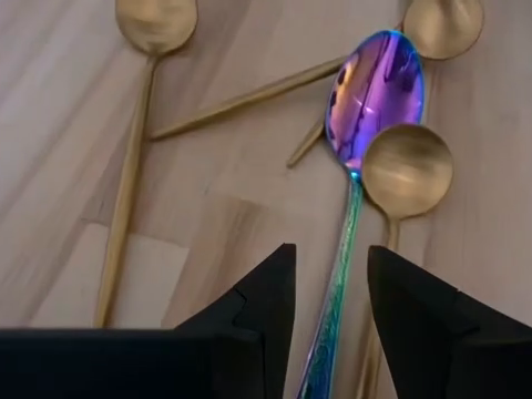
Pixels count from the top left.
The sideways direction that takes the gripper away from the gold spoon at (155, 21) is right.
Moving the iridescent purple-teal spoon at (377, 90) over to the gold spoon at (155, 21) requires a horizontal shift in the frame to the left.
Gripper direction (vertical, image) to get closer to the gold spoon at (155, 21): up.
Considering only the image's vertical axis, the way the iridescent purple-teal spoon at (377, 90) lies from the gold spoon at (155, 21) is down.
